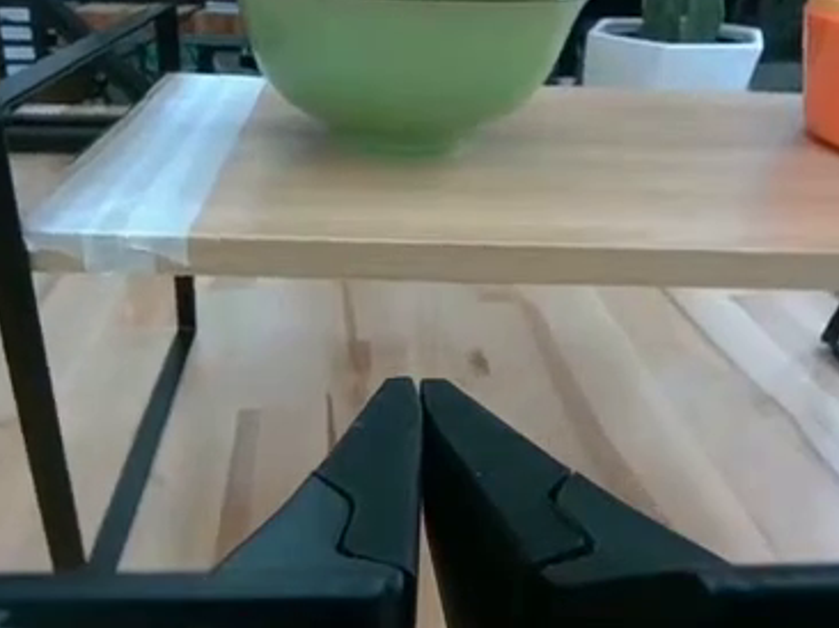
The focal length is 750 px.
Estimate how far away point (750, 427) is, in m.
0.382
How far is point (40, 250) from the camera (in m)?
0.190
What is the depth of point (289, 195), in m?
0.220
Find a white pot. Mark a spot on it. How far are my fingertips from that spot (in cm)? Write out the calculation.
Where the fingertips would meet: pixel (435, 421), depth ≈ 10.9 cm
White pot: pixel (629, 63), depth ≈ 57.8 cm
Forward = object depth - fingertip depth = 57.8 - 10.9 = 46.9 cm
Right of the fingertips ≈ 19.6 cm
Down from the fingertips ≈ -19.7 cm
Total distance = sqrt(forward^2 + right^2 + down^2) = sqrt(46.9^2 + 19.6^2 + (-19.7)^2) = 54.5 cm
